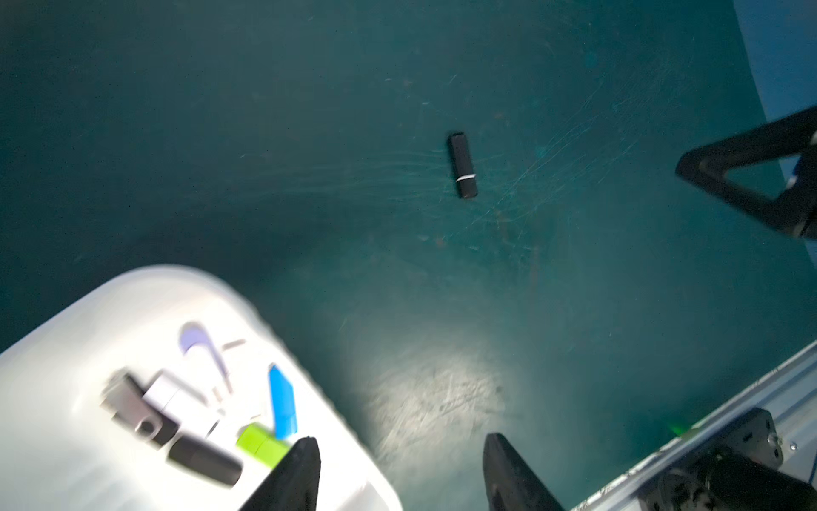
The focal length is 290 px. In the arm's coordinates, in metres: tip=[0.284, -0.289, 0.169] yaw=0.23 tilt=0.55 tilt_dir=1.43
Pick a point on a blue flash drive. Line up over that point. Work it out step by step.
Blue flash drive: pixel (282, 394)
Going straight down, the gripper lands at: (365, 337)
Gap right in the picture ≈ -0.066 m
Gap up in the picture ≈ -0.040 m
Picture right, in the arm's axes = (cos(yaw), sin(yaw)) = (cos(0.23), sin(0.23)) = (0.974, 0.228)
Picture up, in the arm's axes = (-sin(yaw), cos(yaw)) = (-0.228, 0.974)
Move = gap right × picture right + gap up × picture up = -0.066 × (0.974, 0.228) + (-0.040) × (-0.228, 0.974) = (-0.055, -0.054) m
New position = tip + move = (0.284, -0.289) + (-0.055, -0.054) = (0.229, -0.343) m
Distance to move = √((-0.055)² + (-0.054)²) = 0.077 m
Lined up to begin with (within 0.02 m)? 0.077 ≥ 0.02, so no
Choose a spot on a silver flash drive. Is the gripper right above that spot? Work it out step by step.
Silver flash drive: pixel (123, 392)
Going straight down, the gripper lands at: (365, 337)
Gap right in the picture ≈ -0.176 m
Gap up in the picture ≈ -0.031 m
Picture right, in the arm's axes = (cos(yaw), sin(yaw)) = (cos(0.23), sin(0.23)) = (0.974, 0.228)
Picture up, in the arm's axes = (-sin(yaw), cos(yaw)) = (-0.228, 0.974)
Move = gap right × picture right + gap up × picture up = -0.176 × (0.974, 0.228) + (-0.031) × (-0.228, 0.974) = (-0.164, -0.070) m
New position = tip + move = (0.284, -0.289) + (-0.164, -0.070) = (0.120, -0.359) m
Distance to move = √((-0.164)² + (-0.070)²) = 0.178 m
Lined up (within 0.02 m)? 0.178 ≥ 0.02, so no
